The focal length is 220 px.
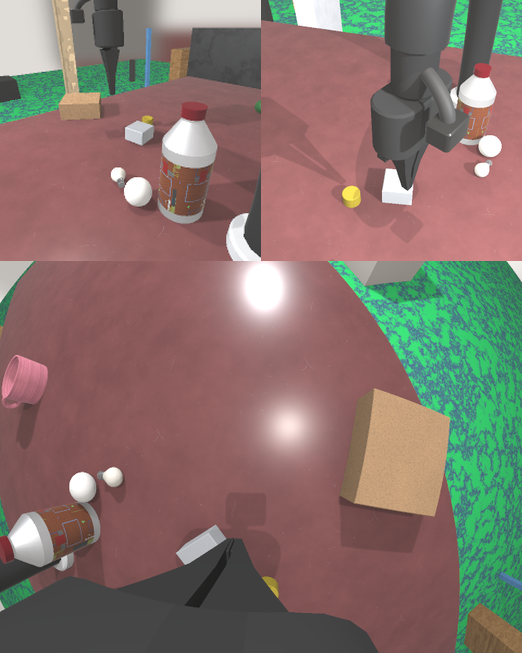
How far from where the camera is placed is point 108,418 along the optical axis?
0.851ft

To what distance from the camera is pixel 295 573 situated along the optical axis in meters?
0.245

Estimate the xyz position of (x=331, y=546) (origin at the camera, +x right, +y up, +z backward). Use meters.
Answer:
(0.085, -0.107, -0.243)

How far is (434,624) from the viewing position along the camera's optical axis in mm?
231

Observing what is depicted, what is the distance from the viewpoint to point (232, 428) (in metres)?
0.250

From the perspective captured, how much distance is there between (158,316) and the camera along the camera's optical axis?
25.7cm

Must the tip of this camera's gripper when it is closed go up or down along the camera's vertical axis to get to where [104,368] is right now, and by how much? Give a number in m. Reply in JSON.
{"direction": "up", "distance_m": 0.195}

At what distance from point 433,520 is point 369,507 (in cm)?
11.2

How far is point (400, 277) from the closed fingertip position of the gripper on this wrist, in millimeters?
1528

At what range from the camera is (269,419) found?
0.814 feet

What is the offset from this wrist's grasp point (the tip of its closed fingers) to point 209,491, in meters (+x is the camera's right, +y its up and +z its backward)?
(-0.042, 0.021, -0.106)

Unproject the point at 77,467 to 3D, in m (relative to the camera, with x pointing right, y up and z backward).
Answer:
(-0.286, -0.016, -0.263)

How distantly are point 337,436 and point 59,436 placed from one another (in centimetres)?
42.7

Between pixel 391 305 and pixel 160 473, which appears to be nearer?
pixel 160 473

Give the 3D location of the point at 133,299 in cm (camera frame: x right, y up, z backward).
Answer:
(-21.1, 26.0, -26.0)

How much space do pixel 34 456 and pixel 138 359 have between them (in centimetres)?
29.9

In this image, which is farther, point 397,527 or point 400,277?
point 400,277

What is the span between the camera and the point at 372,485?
19.3cm

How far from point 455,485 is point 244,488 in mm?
1198

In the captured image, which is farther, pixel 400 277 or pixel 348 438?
pixel 400 277

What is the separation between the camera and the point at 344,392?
24.4cm

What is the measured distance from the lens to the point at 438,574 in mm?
233

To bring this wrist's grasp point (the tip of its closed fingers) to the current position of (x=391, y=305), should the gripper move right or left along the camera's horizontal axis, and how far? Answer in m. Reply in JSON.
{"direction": "right", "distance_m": 0.729}

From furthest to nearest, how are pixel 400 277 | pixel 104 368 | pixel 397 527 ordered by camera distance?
pixel 400 277, pixel 104 368, pixel 397 527

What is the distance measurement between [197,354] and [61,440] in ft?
0.896

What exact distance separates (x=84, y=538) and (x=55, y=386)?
0.910 ft

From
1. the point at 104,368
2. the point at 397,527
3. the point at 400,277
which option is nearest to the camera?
the point at 397,527
